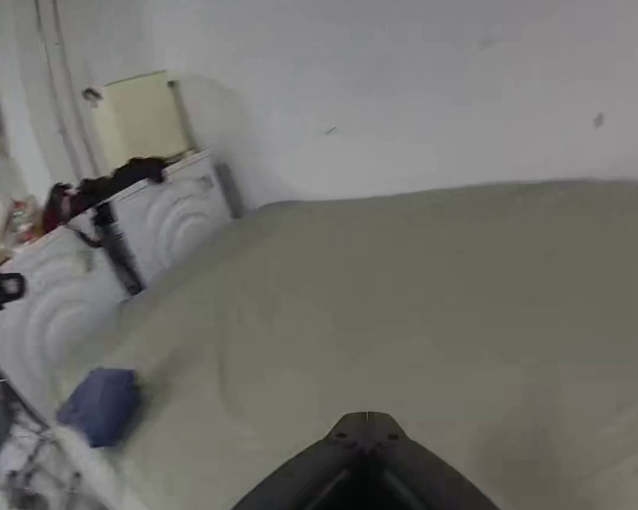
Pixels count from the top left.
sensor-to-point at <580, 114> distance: 78 cm
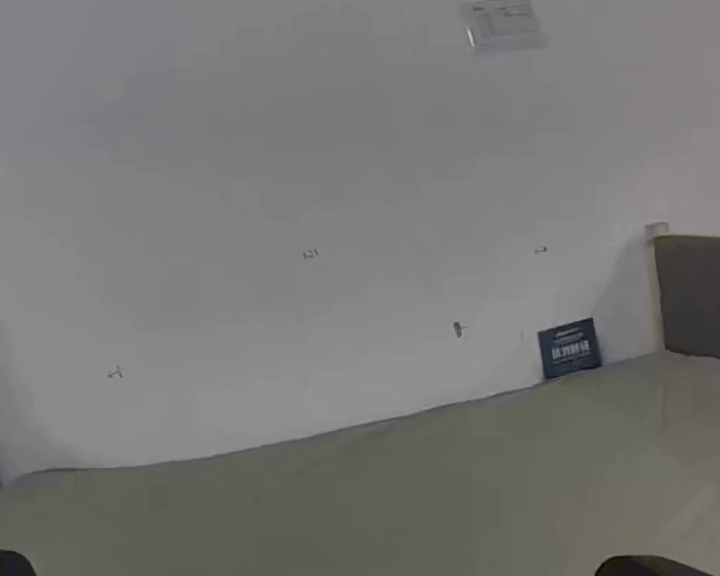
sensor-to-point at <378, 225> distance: 125 cm
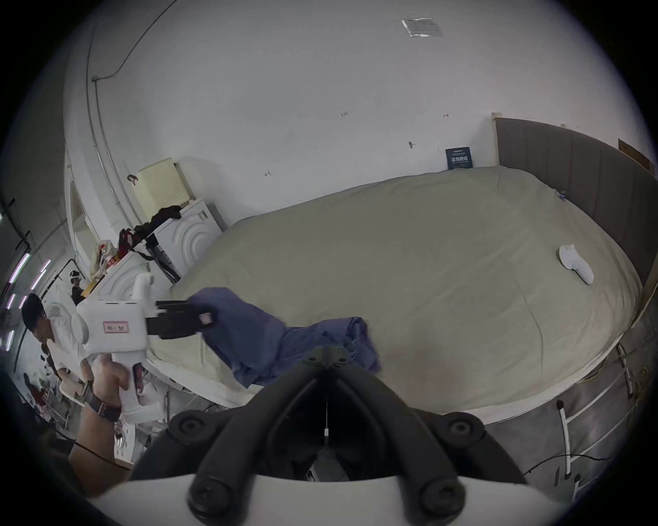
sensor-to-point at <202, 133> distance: 109 cm
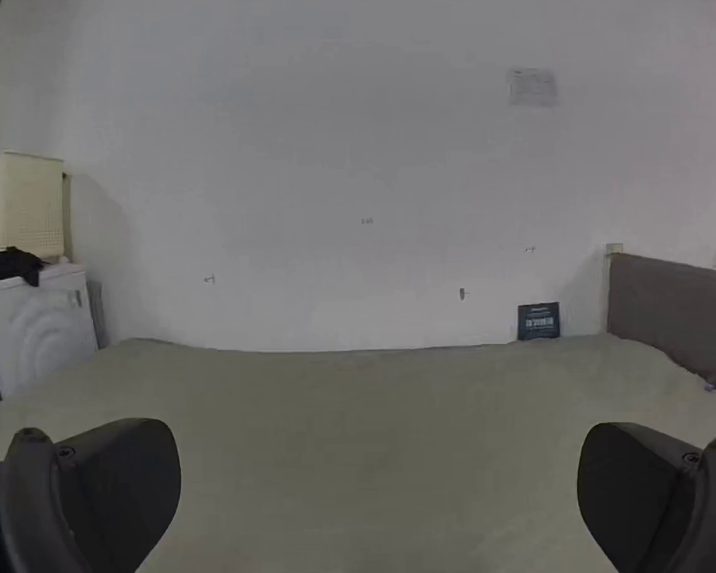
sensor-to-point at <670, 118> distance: 107 cm
